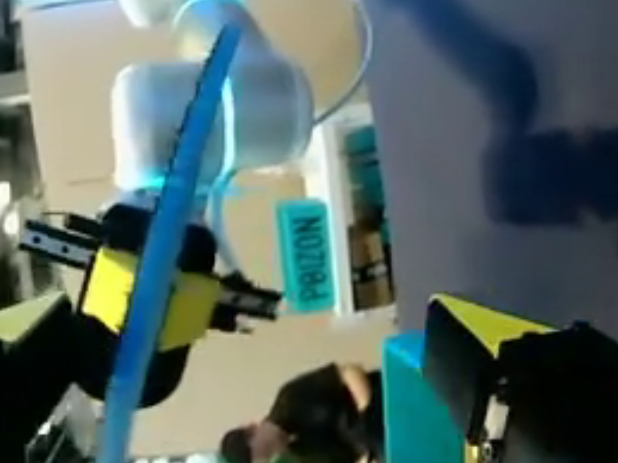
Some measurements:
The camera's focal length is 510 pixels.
[request] Report the point-to-point distance between pixel 468,256 and pixel 578,106. [mm]
[reply] 328 mm
[request] What is the depth value of pixel 437,409? [mm]
[reply] 772 mm
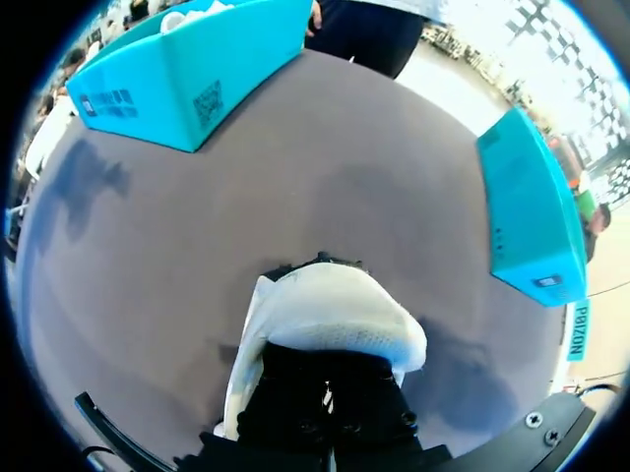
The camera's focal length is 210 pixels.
[request] Report the point-to-point distance between pixel 199,298 and pixel 347,216. [mm]
[reply] 154 mm
[request] What is the depth value of pixel 158,174? [mm]
[reply] 159 mm
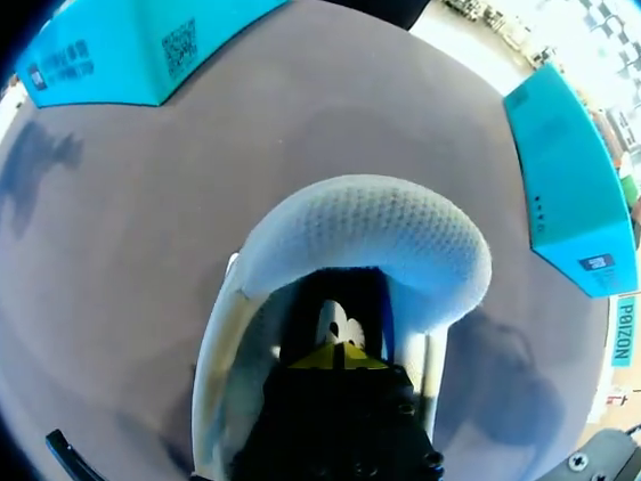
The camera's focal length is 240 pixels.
[request] Report the point-to-point distance between pixel 457,200 and pixel 297,160. [mm]
[reply] 142 mm
[request] What is the depth value of pixel 457,200? [mm]
[reply] 187 mm
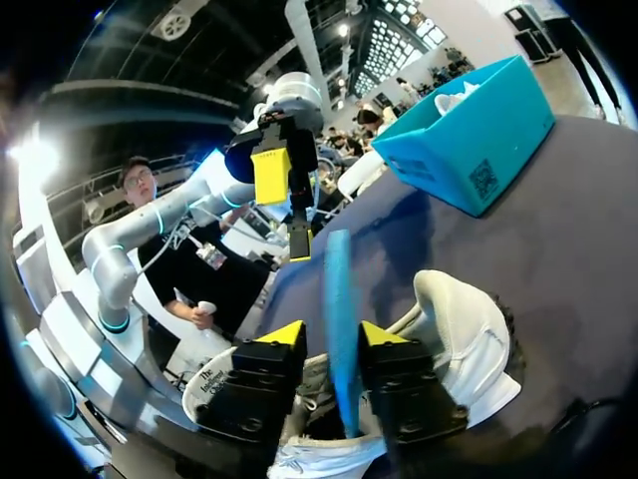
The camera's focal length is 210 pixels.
[request] Report the point-to-point distance between pixel 220,358 and pixel 487,202. [mm]
[reply] 341 mm
[request] What is the depth value of pixel 487,241? [mm]
[reply] 205 mm
